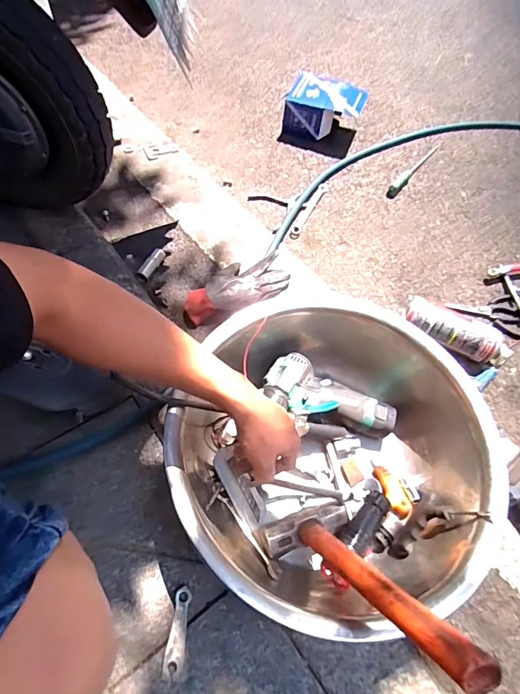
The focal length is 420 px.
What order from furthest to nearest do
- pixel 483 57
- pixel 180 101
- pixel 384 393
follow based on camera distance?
pixel 483 57 → pixel 180 101 → pixel 384 393

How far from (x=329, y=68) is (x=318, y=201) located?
65.9 cm

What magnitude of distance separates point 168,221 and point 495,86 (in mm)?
1148

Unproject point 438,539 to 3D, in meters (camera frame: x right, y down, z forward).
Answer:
(0.229, 0.248, 0.557)

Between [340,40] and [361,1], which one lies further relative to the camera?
[361,1]

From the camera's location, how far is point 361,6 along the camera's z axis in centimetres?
156.2

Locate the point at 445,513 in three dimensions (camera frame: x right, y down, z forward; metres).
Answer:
(0.235, 0.211, 0.549)

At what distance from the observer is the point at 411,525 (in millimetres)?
584

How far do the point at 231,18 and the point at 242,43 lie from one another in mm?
165

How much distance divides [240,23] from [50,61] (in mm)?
1153

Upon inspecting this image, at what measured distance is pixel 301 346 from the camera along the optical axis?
2.229ft

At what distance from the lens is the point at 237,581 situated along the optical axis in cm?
45.1

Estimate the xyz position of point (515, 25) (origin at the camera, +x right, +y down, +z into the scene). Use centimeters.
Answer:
(96.3, -121.5, 159.1)

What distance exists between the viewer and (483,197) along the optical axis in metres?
1.033

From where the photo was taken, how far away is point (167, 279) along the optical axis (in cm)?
80.7

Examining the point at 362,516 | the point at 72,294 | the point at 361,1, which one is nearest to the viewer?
the point at 72,294

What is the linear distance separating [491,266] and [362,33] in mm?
1082

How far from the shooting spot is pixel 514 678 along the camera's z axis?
0.540 meters

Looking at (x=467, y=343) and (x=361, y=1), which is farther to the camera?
(x=361, y=1)

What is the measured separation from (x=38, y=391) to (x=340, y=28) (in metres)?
1.594

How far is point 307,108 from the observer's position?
1027mm

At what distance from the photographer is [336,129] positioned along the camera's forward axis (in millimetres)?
1124

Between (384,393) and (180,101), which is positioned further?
(180,101)
